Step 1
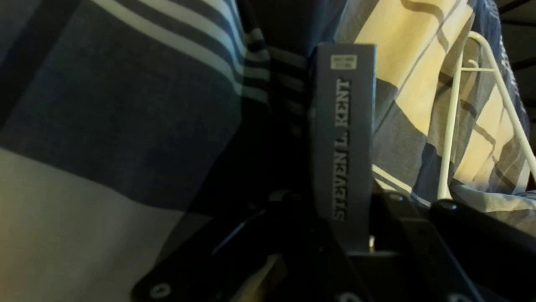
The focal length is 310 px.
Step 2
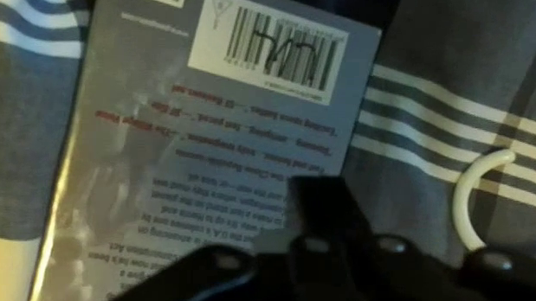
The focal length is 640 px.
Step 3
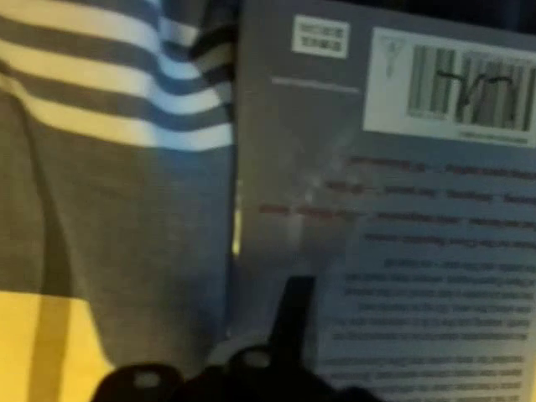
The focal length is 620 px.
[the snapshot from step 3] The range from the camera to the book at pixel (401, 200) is 184 mm.
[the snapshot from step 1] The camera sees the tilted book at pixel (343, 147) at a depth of 125 mm.
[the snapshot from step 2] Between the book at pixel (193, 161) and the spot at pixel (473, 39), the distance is 130 mm.
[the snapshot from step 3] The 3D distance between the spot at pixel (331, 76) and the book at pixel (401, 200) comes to 42 mm.
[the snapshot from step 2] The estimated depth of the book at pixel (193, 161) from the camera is 236 mm.
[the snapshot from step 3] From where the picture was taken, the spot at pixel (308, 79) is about 176 mm away.
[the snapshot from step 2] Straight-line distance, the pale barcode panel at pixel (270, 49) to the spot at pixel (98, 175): 79 mm.
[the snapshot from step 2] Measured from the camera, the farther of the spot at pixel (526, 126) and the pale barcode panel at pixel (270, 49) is the spot at pixel (526, 126).
